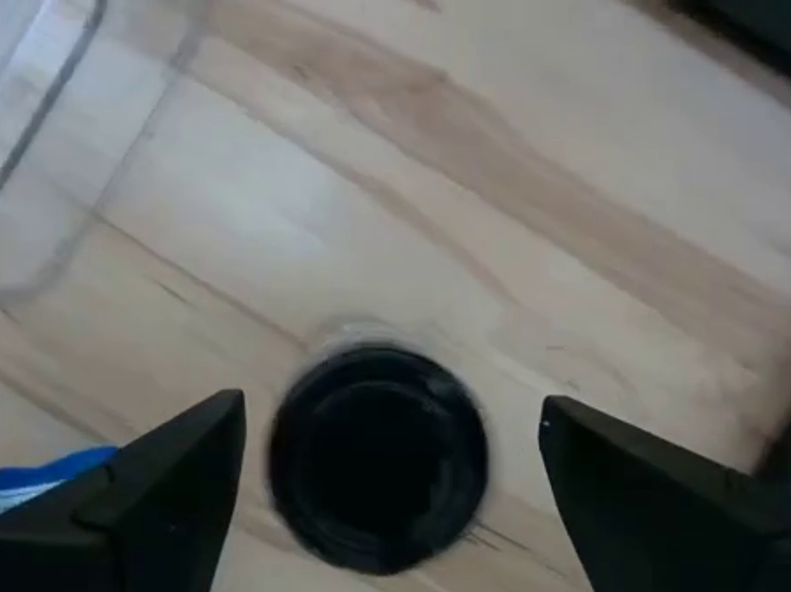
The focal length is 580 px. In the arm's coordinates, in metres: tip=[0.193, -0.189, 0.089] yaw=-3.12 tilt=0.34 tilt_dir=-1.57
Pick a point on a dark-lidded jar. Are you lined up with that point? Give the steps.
Dark-lidded jar: at (377, 460)
Spot straight below the gripper: (396, 417)
Offset right in the picture ≈ -0.004 m
Offset up in the picture ≈ -0.007 m
Picture right, in the arm's axes = (cos(yaw), sin(yaw)) = (cos(-3.12), sin(-3.12)) = (-1.000, -0.022)
Picture up, in the arm's axes = (-sin(yaw), cos(yaw)) = (0.022, -1.000)
Move = offset right × picture right + offset up × picture up = -0.004 × (-1.000, -0.022) + (-0.007) × (0.022, -1.000) = (0.004, 0.007) m
New position = tip + move = (0.193, -0.189) + (0.004, 0.007) = (0.197, -0.182) m
Length of the move = √(0.004² + 0.007²) = 0.008 m
Lined up (within 0.02 m)? 0.008 < 0.02, so yes
